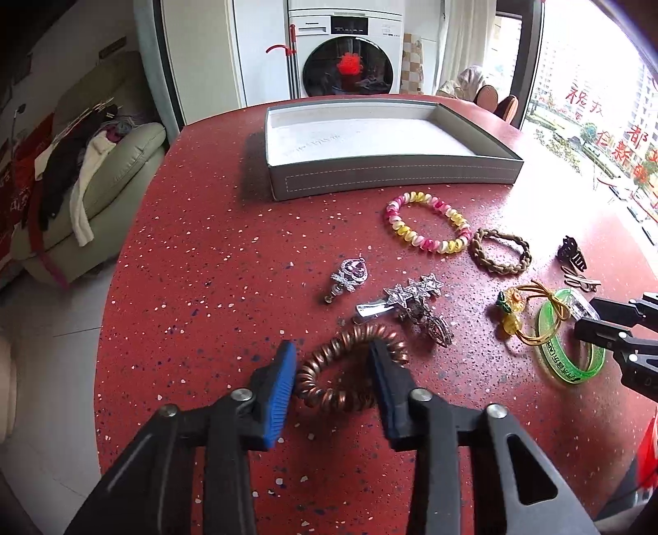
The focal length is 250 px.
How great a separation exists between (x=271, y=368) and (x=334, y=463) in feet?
0.196

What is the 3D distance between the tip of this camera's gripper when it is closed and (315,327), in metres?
0.018

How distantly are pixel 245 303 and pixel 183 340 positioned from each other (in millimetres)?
49

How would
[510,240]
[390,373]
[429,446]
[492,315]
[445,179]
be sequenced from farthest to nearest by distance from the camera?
[445,179] > [510,240] > [492,315] > [390,373] > [429,446]

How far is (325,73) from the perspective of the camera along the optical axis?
983 millimetres

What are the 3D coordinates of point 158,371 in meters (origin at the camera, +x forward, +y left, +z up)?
(0.127, 0.110, -0.057)

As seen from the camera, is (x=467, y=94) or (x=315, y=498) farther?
(x=467, y=94)

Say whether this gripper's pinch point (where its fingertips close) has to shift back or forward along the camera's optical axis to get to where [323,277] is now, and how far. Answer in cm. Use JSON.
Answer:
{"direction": "forward", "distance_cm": 3.3}

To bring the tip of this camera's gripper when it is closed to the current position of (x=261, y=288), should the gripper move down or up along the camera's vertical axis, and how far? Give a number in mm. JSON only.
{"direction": "up", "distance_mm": 30}

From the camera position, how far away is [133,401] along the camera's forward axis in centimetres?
11.3

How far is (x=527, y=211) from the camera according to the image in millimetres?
211

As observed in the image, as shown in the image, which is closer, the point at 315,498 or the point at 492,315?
the point at 315,498

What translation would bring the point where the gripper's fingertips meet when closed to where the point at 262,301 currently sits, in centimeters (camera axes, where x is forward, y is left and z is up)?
(2.5, 4.3, 2.2)

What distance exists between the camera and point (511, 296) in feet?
0.454

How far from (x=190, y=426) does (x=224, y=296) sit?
106mm

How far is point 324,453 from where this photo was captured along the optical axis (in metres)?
0.103

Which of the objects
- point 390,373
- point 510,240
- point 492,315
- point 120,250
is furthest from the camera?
point 120,250

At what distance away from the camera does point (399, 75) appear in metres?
1.051

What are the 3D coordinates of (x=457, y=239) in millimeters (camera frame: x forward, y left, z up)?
(181, -99, 33)

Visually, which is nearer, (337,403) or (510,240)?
(337,403)

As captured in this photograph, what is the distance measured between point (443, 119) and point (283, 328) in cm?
41.6

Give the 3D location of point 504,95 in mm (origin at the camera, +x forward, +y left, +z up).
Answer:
(717, -792, 850)

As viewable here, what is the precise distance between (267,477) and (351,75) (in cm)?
149.7

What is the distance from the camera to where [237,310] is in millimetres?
152

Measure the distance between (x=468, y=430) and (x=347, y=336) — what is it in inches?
3.10

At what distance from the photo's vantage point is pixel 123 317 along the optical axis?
0.487 feet

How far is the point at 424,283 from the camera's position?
15.1cm
